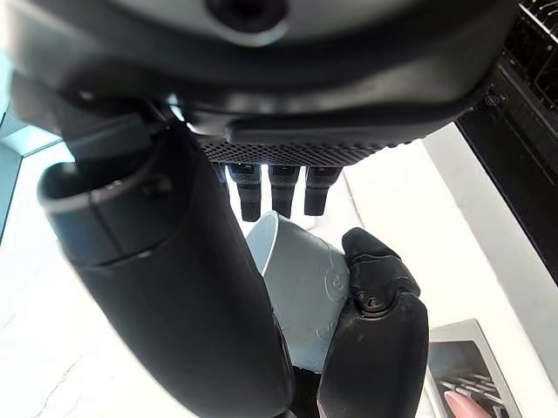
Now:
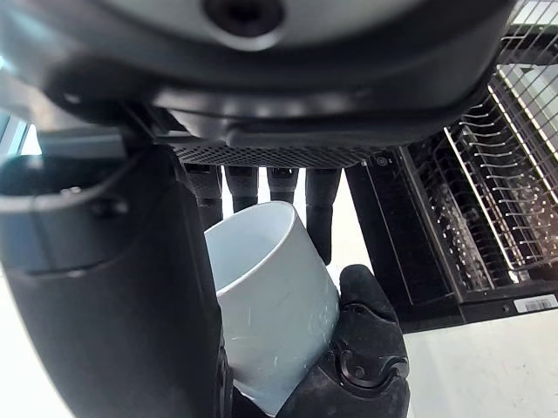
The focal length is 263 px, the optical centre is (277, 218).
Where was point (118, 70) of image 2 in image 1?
on the gripper
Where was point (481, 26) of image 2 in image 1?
on the gripper
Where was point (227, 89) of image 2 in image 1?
on the gripper
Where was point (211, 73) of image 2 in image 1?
on the gripper
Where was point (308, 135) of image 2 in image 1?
on the gripper
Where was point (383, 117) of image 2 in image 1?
on the gripper
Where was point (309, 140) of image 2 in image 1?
on the gripper
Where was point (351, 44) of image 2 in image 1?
on the gripper
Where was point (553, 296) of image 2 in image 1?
out of view
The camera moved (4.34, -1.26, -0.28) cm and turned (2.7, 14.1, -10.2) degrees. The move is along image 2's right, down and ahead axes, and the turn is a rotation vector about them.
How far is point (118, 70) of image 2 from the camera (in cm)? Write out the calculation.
In image 1: it moves with the camera, so can't triangulate
Depth by eye ~ 4.2 cm
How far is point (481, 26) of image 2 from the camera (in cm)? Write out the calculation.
In image 1: it moves with the camera, so can't triangulate
Depth by eye ~ 4.1 cm
